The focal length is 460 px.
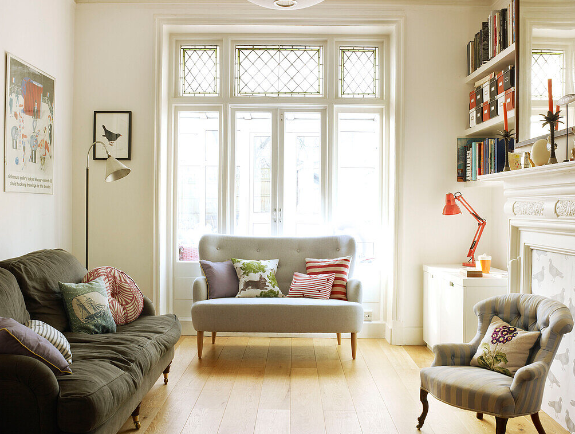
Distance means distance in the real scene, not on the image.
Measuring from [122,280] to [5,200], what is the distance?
3.15ft

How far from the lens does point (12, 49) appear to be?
3126mm

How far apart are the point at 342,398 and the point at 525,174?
1734 mm

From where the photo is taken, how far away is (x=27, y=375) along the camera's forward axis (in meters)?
1.80

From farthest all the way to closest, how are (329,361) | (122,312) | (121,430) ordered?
(329,361)
(122,312)
(121,430)

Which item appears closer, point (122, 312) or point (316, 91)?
point (122, 312)

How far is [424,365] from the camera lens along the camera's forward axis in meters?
3.55

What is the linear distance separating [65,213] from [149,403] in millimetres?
2034

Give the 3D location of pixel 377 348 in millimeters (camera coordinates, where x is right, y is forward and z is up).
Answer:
(774, 3988, -1126)

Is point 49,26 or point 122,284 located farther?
point 49,26

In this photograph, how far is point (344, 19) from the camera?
4.10 meters

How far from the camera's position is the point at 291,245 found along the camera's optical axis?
13.5 feet

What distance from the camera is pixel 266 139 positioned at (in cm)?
437

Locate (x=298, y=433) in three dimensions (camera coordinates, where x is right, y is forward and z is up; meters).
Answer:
(0.06, 2.42, -1.13)

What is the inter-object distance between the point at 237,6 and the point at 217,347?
9.87 ft

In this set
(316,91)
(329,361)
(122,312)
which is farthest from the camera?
(316,91)

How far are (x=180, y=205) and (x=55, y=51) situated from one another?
1.66 m

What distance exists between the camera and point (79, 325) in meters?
2.68

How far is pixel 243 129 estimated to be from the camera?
172 inches

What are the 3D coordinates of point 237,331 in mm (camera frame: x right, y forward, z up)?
(-386, 3553, -881)

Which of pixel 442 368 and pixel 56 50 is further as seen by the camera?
pixel 56 50

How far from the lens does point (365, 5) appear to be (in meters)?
4.11

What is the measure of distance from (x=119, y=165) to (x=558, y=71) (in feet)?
9.75
